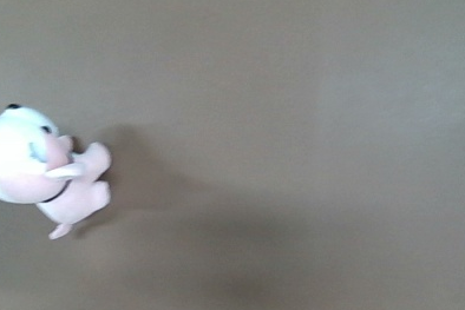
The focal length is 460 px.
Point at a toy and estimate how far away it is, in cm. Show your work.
Location: (23, 162)
Opposite edges: (8, 202), (56, 129)
Apparent size = √((56 − 8)² + (202 − 129)²) = 87 px
Real size ≈ 10.3 cm
Depth = focal length × real size ÷ apparent size = 460 × 10.3 ÷ 87 = 54.5 cm
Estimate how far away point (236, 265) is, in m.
0.64
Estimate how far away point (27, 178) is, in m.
0.51
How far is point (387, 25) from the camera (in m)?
0.55
